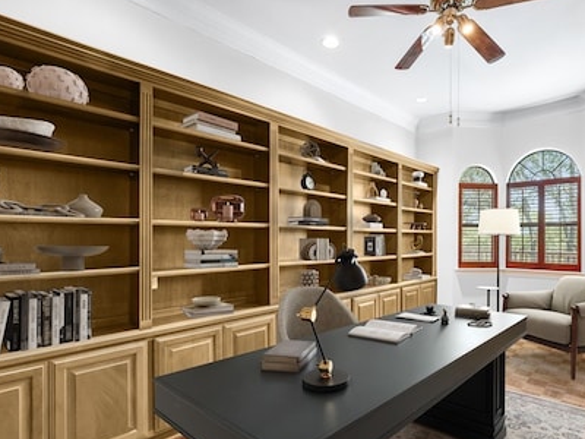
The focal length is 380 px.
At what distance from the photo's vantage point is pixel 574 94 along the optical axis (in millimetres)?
4139

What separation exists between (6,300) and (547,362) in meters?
4.39

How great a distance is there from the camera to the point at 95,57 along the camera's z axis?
243cm

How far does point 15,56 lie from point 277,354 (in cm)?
218

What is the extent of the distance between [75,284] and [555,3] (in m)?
3.83

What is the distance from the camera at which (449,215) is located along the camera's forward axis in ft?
16.9

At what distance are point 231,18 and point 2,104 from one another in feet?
5.46

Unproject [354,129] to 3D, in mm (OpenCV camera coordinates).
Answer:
(786, -1058, 4523)

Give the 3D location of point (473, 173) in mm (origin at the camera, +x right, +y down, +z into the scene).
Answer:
(2674, -676, 5198)

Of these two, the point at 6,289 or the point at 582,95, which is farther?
the point at 582,95

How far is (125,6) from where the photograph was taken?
9.50 ft

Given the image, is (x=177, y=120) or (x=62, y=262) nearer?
(x=62, y=262)

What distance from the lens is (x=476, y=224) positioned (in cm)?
512

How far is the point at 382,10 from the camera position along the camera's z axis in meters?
2.24

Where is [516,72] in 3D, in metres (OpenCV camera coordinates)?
(2.35, -1.53, 3.69)

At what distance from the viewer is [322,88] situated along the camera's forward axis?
4127mm

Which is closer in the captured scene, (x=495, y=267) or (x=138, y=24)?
(x=138, y=24)

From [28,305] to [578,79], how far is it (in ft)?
16.8

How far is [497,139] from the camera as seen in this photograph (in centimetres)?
500

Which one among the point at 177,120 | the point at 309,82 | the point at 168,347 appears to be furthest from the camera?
the point at 309,82

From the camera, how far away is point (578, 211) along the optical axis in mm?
4196

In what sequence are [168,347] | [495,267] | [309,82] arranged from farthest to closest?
[495,267]
[309,82]
[168,347]

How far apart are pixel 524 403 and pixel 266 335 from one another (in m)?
2.12
